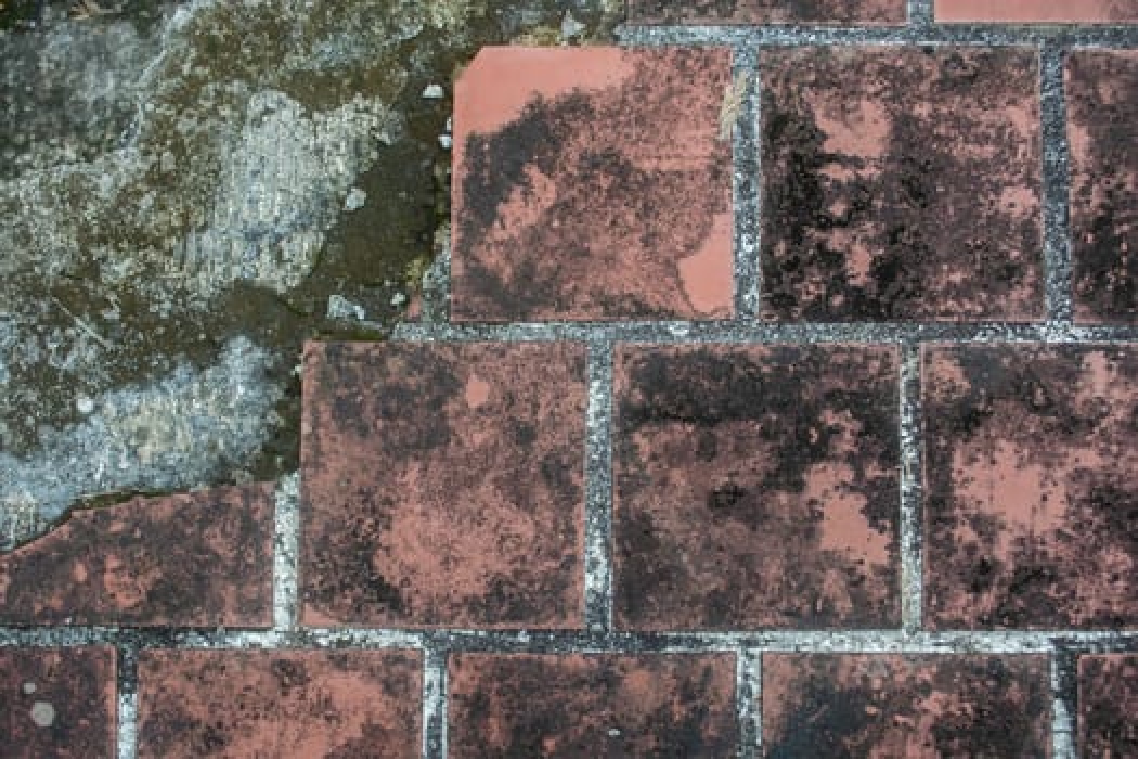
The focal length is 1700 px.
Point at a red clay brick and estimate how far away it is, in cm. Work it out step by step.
Pixel: (755, 486)
Edge pixels: (616, 543), (896, 430)
Apparent span = sqrt((896 - 616)^2 + (543 - 430)^2) = 302 px
Actual span ≈ 21.3 cm
Distance from the camera = focal length * actual span / apparent span = 1700 * 21.3 / 302 = 119.9 cm
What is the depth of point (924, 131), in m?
1.203
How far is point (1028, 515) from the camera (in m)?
1.192
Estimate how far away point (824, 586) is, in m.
1.197
